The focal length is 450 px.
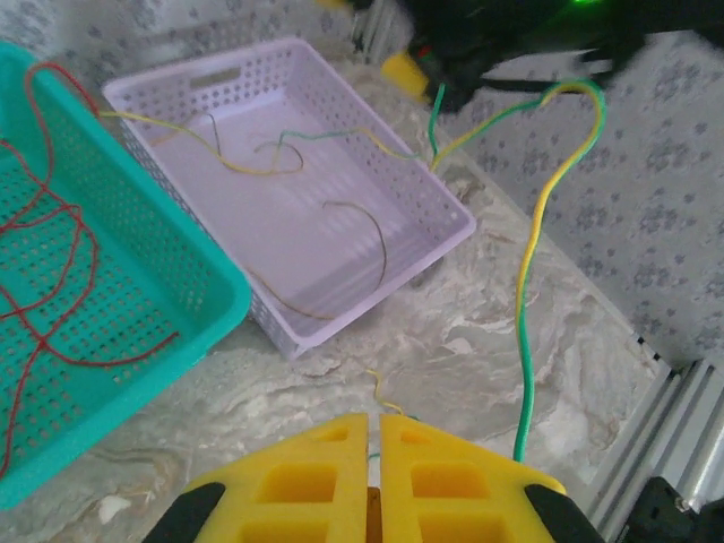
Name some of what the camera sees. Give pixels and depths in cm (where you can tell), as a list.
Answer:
- teal basket (216,283): 36.5 cm
- brown cable (382,241)
- lavender basket (451,220): 51.7 cm

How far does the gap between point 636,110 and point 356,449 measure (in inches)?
24.26

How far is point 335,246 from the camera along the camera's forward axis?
0.52m

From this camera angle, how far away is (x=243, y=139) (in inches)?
21.87

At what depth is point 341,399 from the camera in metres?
0.44

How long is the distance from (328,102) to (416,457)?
570 mm

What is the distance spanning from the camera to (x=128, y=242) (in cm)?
42.9

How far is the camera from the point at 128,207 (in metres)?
0.40

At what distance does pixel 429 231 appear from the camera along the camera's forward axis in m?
0.56

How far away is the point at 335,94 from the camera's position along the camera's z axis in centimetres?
56.3

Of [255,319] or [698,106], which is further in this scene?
[698,106]

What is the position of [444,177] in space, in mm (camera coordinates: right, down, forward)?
(110, -137, 639)

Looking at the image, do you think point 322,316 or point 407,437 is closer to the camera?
point 407,437

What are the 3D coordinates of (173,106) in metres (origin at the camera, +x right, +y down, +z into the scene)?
(-0.223, -0.190, 0.506)

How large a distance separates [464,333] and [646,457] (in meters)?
0.26

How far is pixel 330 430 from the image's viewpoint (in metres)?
0.08

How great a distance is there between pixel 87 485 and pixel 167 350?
121 millimetres

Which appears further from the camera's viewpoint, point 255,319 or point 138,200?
point 255,319
